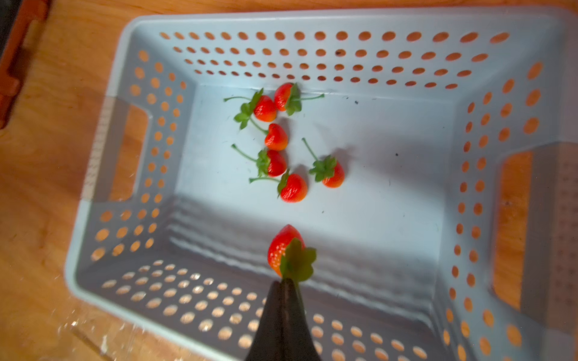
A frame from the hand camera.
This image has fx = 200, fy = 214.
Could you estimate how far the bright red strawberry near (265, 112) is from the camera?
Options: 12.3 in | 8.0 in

8.0 in

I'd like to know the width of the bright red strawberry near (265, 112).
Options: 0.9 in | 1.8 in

0.9 in

